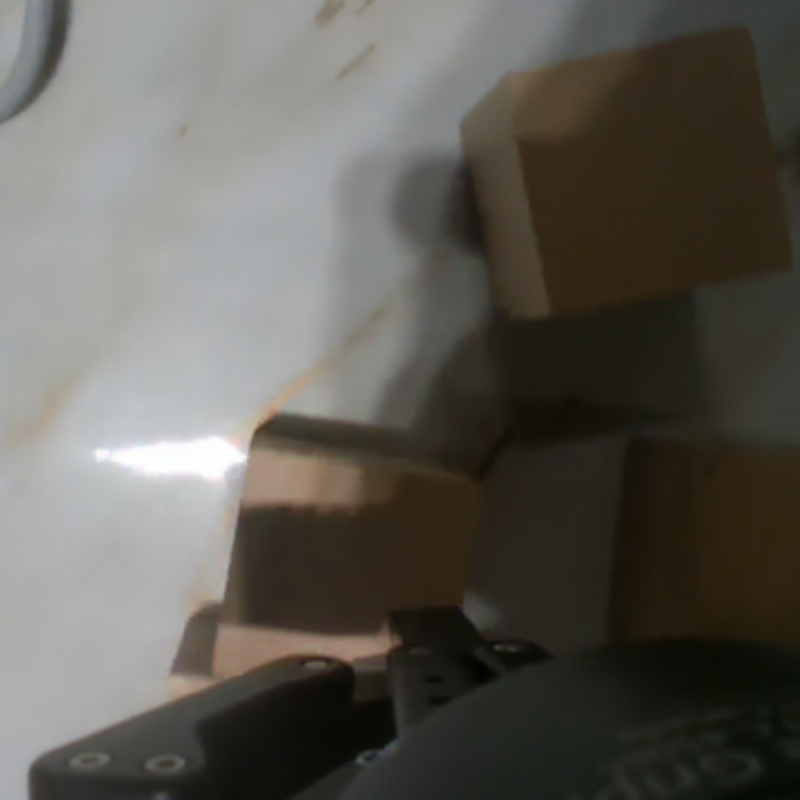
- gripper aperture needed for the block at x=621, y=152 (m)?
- Looks like 0.074m.
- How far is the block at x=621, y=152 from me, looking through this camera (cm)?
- 23.8cm from the camera.
